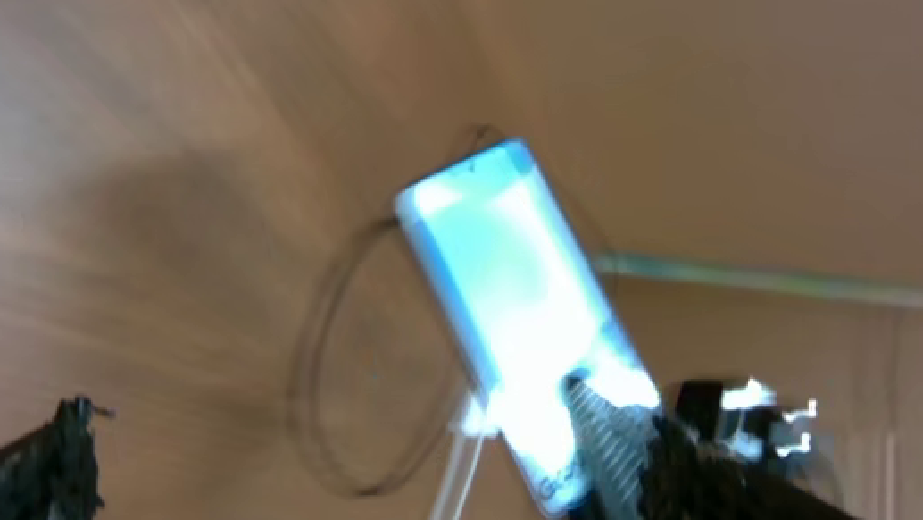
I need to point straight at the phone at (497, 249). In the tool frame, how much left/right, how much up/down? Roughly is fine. It's 5 centimetres to the right and 4 centimetres down.
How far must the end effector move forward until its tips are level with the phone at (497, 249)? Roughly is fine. Roughly 16 centimetres.
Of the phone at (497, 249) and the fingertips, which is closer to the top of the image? The phone at (497, 249) is closer to the top edge than the fingertips.
